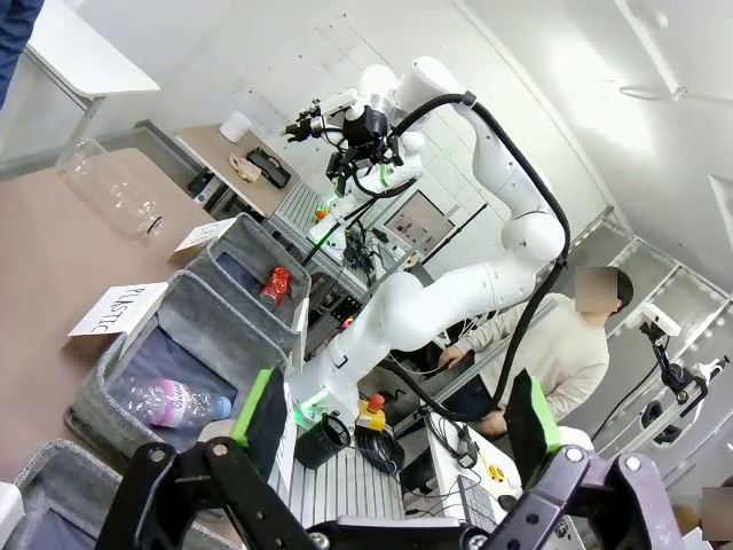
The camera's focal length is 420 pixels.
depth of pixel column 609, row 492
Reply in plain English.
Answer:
Somewhere near 0.086 meters.
